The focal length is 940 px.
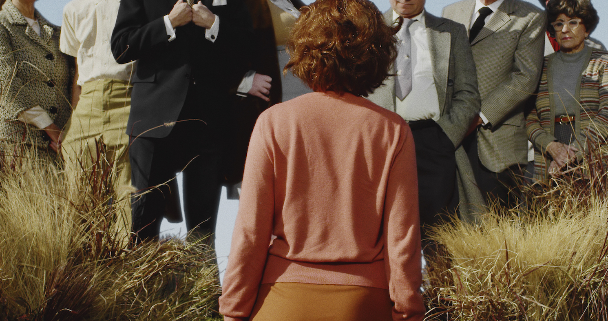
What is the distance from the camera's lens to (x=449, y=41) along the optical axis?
5633 mm

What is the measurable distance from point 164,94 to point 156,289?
1068mm

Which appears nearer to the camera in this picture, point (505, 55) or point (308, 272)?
point (308, 272)

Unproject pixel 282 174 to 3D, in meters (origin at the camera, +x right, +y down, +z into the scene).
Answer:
(-0.06, 0.04, 2.57)

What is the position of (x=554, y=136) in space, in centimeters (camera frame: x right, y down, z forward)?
(151, -14, 561)

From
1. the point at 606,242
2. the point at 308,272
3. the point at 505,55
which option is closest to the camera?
the point at 308,272

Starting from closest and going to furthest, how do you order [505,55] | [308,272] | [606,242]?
[308,272], [606,242], [505,55]

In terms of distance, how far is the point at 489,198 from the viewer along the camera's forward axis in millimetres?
5661

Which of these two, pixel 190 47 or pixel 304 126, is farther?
pixel 190 47

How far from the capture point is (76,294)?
15.1 feet

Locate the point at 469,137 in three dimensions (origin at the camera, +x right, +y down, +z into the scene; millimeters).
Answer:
(1028, -142, 5793)

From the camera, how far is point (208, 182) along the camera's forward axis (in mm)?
5159

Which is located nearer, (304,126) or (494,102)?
(304,126)

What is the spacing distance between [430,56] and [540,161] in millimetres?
929

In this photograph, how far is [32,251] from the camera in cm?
488

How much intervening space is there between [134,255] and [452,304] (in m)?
1.75

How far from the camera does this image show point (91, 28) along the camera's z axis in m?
5.50

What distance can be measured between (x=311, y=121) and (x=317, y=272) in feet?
1.35

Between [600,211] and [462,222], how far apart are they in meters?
0.76

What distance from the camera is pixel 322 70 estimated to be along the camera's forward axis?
2.58 m

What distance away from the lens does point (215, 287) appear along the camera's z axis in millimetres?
5349

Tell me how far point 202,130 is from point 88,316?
1.15 m

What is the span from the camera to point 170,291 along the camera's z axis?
5.25m
